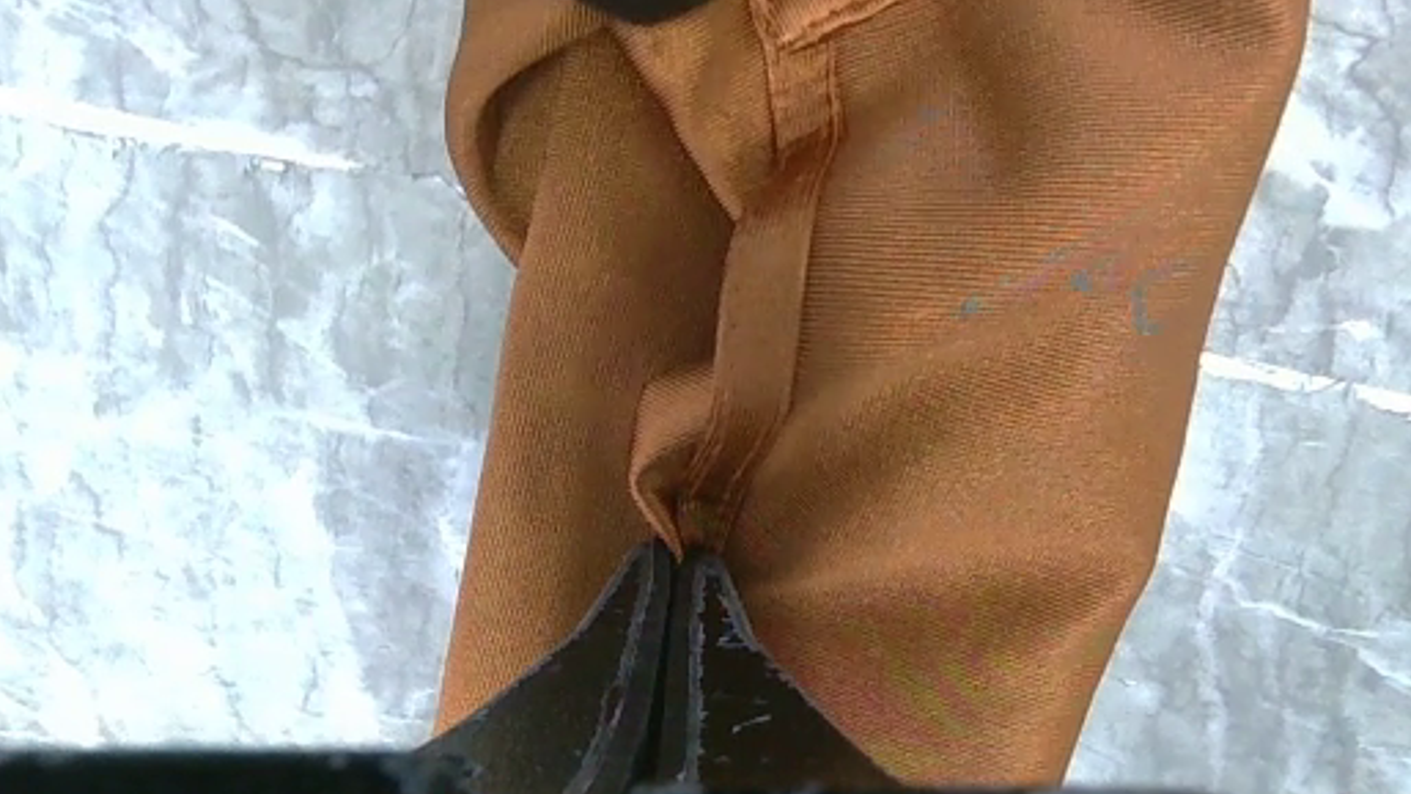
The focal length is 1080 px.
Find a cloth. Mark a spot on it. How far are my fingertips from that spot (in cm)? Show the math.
Where the fingertips would meet: at (683, 580), depth ≈ 14.9 cm
Cloth: at (868, 237), depth ≈ 13.8 cm
Forward = object depth - fingertip depth = 13.8 - 14.9 = -1.1 cm
Right of the fingertips ≈ 2.4 cm
Down from the fingertips ≈ -4.5 cm
Total distance = √(forward² + right² + down²) = √((-1.1)² + 2.4² + (-4.5)²) = 5.2 cm
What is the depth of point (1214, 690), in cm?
15.8
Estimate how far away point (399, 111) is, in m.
0.14
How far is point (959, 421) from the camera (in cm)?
14.0
